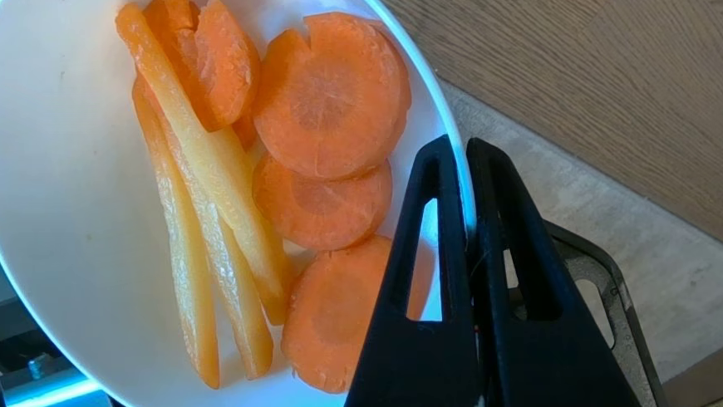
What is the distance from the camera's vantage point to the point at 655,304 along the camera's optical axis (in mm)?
1054

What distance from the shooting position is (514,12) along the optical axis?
1.942 ft

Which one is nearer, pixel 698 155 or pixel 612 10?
pixel 612 10

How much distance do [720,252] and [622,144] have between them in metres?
0.407

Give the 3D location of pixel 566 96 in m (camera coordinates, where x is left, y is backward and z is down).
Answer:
(-0.273, -0.679, -0.142)

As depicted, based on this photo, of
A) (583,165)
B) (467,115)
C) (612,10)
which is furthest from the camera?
(583,165)

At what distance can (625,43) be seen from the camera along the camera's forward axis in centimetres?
62.7

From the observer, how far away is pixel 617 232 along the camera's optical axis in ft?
2.899

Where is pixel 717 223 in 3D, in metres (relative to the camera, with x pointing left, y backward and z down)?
(-0.635, -0.887, 0.037)

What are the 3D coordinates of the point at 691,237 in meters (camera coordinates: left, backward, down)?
(-0.600, -0.911, 0.063)

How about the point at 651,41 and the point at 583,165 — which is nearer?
the point at 651,41

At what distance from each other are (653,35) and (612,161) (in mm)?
208

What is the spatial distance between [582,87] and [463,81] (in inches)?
6.44

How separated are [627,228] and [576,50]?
1.284 feet

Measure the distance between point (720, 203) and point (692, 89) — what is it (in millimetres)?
281

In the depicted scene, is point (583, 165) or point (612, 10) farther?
point (583, 165)

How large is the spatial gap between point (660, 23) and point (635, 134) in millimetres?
176

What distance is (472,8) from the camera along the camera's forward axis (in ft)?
1.924

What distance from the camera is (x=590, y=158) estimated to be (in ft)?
2.490

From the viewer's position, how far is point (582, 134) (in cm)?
72.7

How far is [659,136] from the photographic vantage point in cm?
73.9

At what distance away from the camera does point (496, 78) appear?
65.4 centimetres

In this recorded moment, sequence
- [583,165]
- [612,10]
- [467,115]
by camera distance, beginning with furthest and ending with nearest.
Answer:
[583,165]
[467,115]
[612,10]
